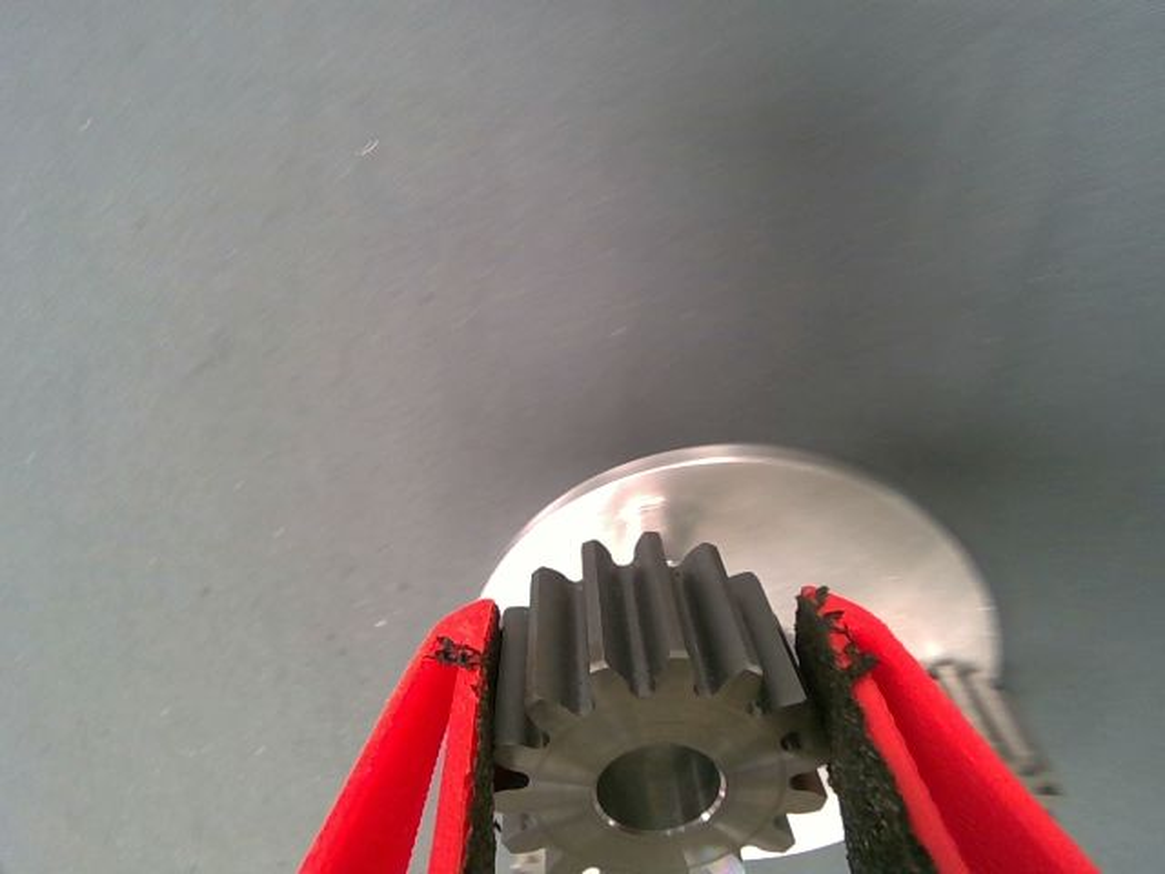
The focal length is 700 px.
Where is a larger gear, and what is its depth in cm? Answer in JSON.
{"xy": [658, 747], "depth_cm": 8.3}
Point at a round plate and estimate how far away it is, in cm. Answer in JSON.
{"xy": [790, 518], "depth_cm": 15.9}
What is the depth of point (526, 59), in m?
0.13
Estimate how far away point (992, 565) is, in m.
0.17
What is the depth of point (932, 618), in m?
0.17
